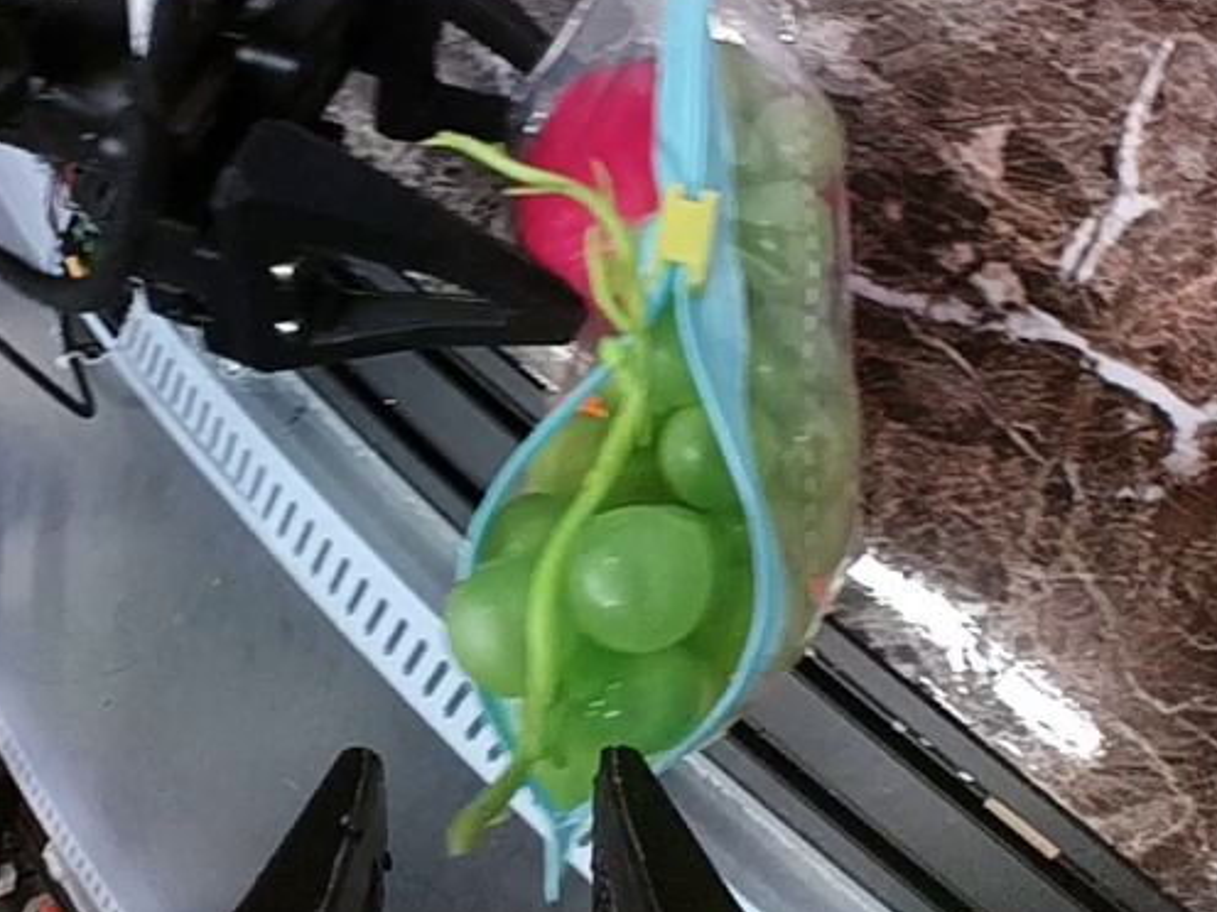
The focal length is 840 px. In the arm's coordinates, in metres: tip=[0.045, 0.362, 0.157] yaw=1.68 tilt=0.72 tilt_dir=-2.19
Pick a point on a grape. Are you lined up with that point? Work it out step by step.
Grape: at (639, 584)
Going straight down, the gripper lands at: (623, 686)
Error right in the picture ~ 0.003 m
Error up in the picture ~ 0.018 m
Picture right, in the arm's axes = (cos(yaw), sin(yaw)) = (cos(1.68), sin(1.68)) = (-0.109, 0.994)
Picture up, in the arm's axes = (-sin(yaw), cos(yaw)) = (-0.994, -0.109)
Move = error right * picture right + error up * picture up = 0.003 * (-0.109, 0.994) + 0.018 * (-0.994, -0.109) = (-0.018, 0.001) m
New position = tip + move = (0.045, 0.362) + (-0.018, 0.001) = (0.027, 0.363) m
Distance to move = sqrt((-0.018)**2 + 0.001**2) = 0.018 m
Lined up (within 0.02 m)? 0.018 < 0.02, so yes
